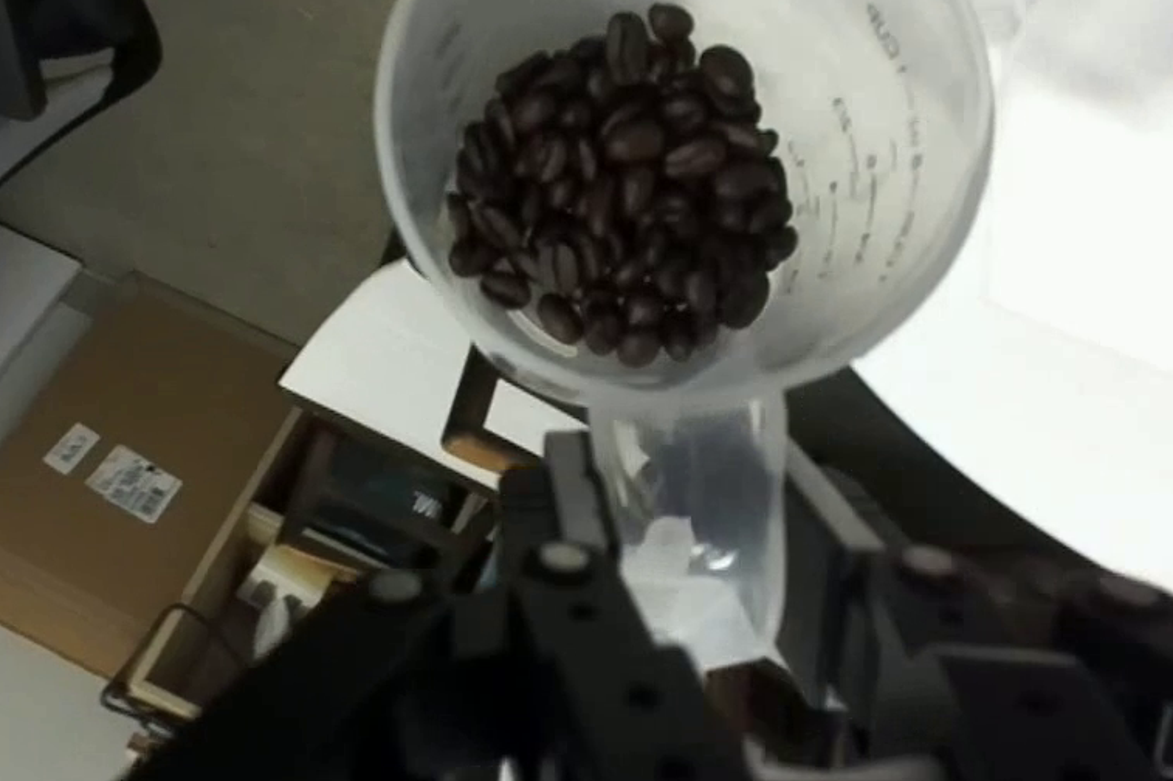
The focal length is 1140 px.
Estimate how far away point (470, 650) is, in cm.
12.0
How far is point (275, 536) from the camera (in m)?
2.247
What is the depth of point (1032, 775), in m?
0.090
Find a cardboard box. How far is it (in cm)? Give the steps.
Pixel: (87, 519)
Opposite edges: (12, 630), (233, 319)
Apparent size = √((233 - 12)² + (630 - 319)²) = 382 px
Physical size ≈ 83.9 cm
Distance = focal length × physical size / apparent size = 1140 × 83.9 / 382 = 250.4 cm
